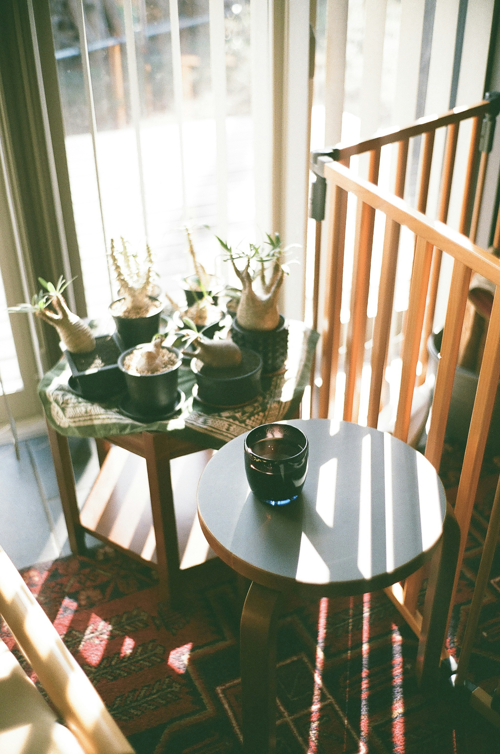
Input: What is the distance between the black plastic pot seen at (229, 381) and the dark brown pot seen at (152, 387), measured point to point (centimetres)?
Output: 14 cm
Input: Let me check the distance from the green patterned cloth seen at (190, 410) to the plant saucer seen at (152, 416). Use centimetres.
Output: 7 cm
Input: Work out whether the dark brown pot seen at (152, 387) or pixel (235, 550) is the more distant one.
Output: the dark brown pot seen at (152, 387)
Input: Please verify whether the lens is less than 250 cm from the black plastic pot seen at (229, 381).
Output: yes
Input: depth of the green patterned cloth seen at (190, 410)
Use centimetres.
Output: 173 cm
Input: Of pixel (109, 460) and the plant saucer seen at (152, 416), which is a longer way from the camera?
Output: pixel (109, 460)
